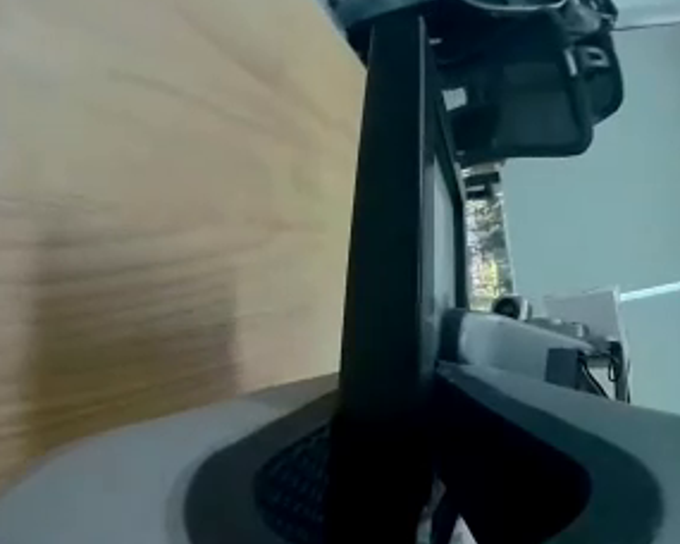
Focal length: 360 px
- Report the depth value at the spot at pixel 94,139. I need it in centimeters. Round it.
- approx. 14 centimeters
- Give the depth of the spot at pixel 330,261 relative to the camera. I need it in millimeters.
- approx. 361 millimeters
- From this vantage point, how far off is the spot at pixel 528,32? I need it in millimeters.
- approx. 877 millimeters
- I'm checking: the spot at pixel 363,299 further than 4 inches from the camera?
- no
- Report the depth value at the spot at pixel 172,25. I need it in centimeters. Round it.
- approx. 17 centimeters
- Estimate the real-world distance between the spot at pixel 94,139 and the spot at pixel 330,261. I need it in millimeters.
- approx. 247 millimeters
